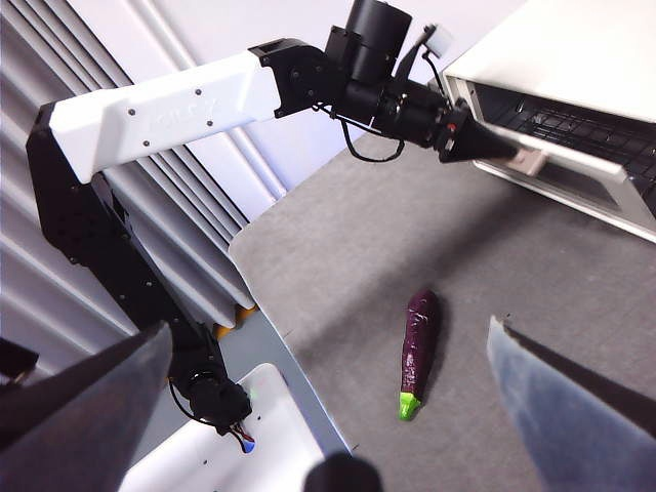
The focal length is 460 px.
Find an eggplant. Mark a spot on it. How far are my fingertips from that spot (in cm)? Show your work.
Where the fingertips would meet: at (335, 333), depth ≈ 13.4 cm
Eggplant: at (419, 343), depth ≈ 56.9 cm
Forward = object depth - fingertip depth = 56.9 - 13.4 = 43.5 cm
Right of the fingertips ≈ 10.3 cm
Down from the fingertips ≈ 9.7 cm
Total distance = √(forward² + right² + down²) = √(43.5² + 10.3² + 9.7²) = 45.7 cm
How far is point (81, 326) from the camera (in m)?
1.621
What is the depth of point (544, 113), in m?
0.696
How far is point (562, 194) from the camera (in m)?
0.616
